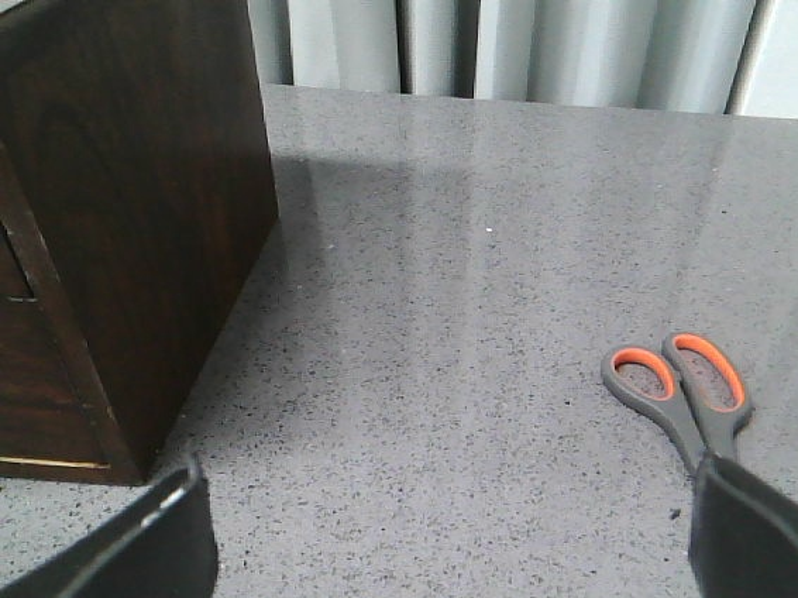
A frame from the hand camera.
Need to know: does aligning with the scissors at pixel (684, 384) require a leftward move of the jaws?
nope
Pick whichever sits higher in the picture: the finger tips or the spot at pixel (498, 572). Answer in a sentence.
In the picture, the finger tips appear higher than the spot at pixel (498, 572).
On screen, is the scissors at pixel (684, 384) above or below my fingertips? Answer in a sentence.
In the image, the scissors at pixel (684, 384) is above the fingertips.
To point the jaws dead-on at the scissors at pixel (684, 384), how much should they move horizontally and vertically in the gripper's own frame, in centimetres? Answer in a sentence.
To line the gripper up with the scissors at pixel (684, 384) in its own frame, it should move 13.1 centimetres to the right and 9.8 centimetres down.
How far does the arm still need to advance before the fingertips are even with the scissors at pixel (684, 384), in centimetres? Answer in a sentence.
In the gripper's forward direction, the gap from the tips to the scissors at pixel (684, 384) measures 25.3 centimetres.
